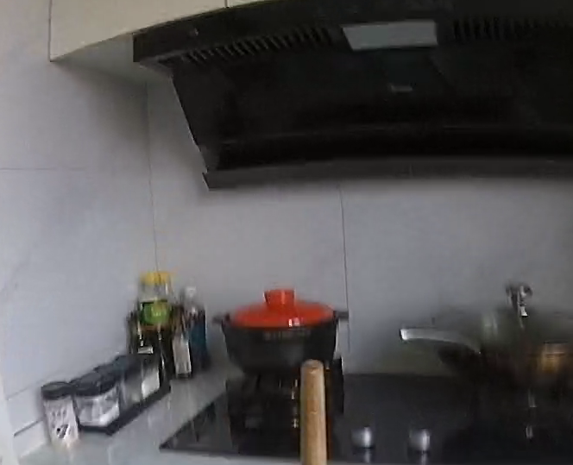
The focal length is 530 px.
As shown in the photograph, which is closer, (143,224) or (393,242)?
(393,242)

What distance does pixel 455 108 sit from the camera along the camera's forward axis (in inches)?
38.58

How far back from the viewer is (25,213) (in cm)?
90.2

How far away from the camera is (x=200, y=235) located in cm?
131.8

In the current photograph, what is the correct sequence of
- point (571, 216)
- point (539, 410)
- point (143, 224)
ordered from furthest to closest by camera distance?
point (143, 224) → point (571, 216) → point (539, 410)

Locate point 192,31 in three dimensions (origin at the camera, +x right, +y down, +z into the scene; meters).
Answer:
(-0.165, -0.365, 0.890)

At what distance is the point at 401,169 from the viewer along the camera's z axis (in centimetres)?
109.7

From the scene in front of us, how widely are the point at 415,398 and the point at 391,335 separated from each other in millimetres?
236

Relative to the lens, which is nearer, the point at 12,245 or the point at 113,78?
the point at 12,245

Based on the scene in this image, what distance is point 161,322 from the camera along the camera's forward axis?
1.194m

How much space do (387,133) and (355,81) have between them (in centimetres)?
12.5

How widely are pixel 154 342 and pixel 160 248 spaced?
0.895 ft

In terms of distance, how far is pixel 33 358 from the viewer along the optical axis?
879 mm

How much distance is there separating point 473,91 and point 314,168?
36.8 centimetres

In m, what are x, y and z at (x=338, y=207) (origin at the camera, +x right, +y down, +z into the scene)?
(0.118, -0.059, 1.220)

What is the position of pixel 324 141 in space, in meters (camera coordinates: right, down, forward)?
(0.078, -0.194, 1.103)

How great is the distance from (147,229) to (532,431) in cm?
99.5

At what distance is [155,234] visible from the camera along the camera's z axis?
1355 mm

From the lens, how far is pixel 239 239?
1291 millimetres

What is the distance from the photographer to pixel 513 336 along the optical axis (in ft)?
2.486

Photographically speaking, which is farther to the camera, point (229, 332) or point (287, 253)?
point (287, 253)

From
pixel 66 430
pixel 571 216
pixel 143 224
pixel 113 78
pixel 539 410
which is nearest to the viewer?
pixel 539 410

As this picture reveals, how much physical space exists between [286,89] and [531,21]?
0.482 m
